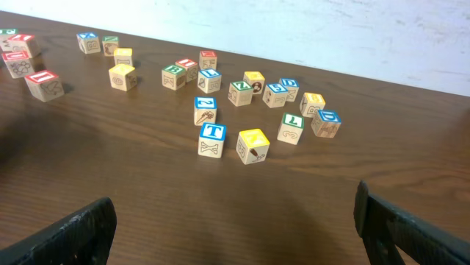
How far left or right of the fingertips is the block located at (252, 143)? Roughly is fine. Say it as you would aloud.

Right: two centimetres

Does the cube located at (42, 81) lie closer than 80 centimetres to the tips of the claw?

Yes

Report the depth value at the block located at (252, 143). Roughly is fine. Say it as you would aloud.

Twenty-eight centimetres

